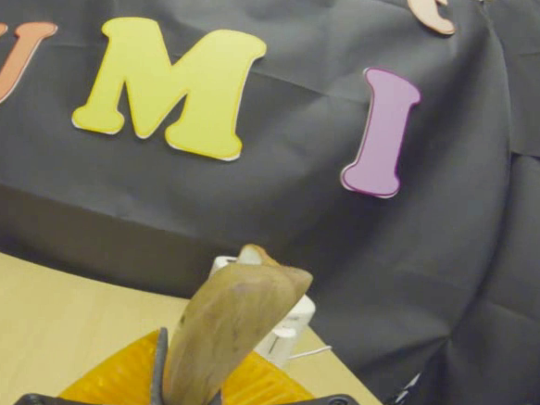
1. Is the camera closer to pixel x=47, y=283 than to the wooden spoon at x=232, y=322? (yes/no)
no
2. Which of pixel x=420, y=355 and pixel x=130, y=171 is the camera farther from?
Pixel x=420, y=355 is the farther one.
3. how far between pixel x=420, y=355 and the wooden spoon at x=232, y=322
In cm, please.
91.0 cm
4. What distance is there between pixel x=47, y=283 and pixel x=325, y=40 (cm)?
I get 83.4 cm.
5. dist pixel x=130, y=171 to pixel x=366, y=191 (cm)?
~47.5 cm
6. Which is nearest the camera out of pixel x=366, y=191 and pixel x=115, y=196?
Closer: pixel x=115, y=196
